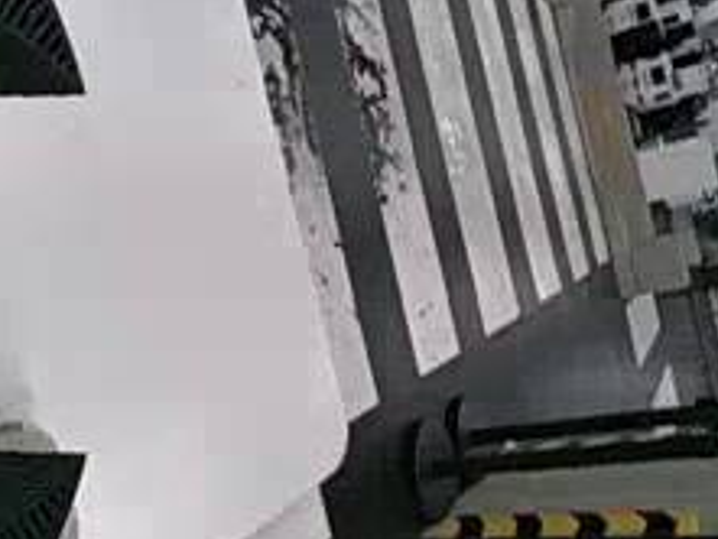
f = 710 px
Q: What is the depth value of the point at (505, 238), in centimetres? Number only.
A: 363.0
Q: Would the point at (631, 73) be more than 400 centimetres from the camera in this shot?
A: yes
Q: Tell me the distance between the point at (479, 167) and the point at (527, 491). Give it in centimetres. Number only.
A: 159.7
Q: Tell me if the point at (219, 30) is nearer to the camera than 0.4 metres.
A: no
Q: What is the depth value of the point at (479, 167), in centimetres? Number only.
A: 350.2
